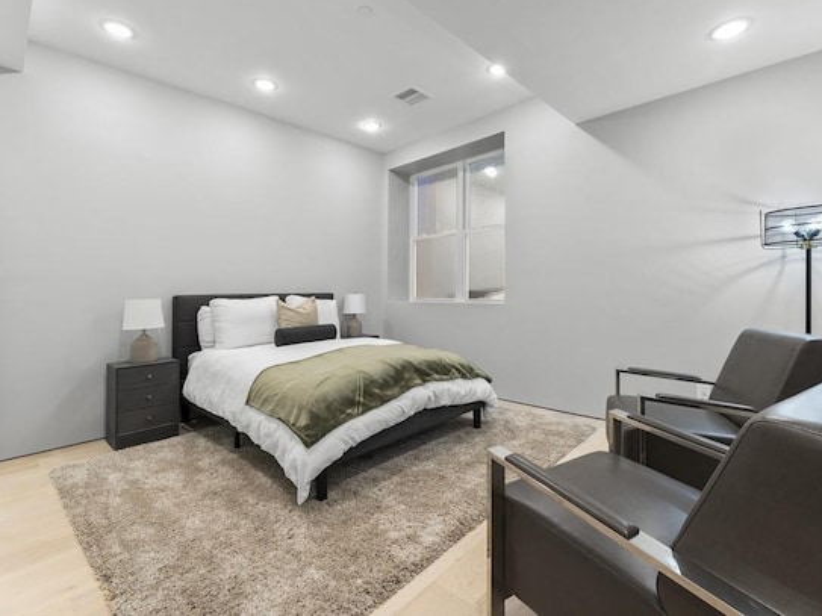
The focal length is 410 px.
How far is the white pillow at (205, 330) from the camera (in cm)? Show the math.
Edges: (202, 305), (208, 348)
True size ~ 37.5 cm
Size in the image = sqrt((208 - 202)**2 + (348 - 305)**2) = 43 px
Depth = focal length * true size / size in the image = 410 * 37.5 / 43 = 357.6 cm
